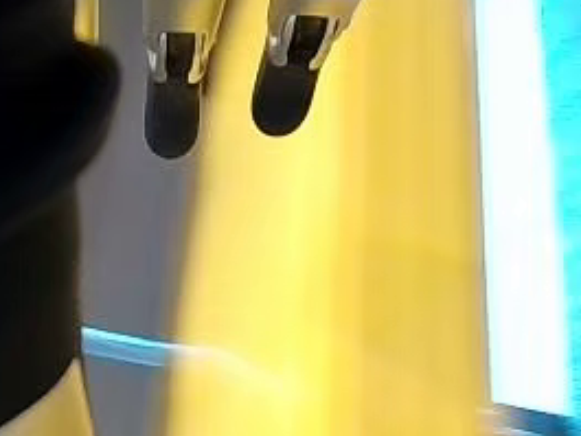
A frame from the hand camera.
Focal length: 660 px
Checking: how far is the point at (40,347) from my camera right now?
2.9 in

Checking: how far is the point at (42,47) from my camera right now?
2.3 in

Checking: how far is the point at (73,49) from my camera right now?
2.4 in

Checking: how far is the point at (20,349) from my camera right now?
2.8 in

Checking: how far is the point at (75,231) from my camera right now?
3.0 in

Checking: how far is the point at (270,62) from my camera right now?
6.1 in

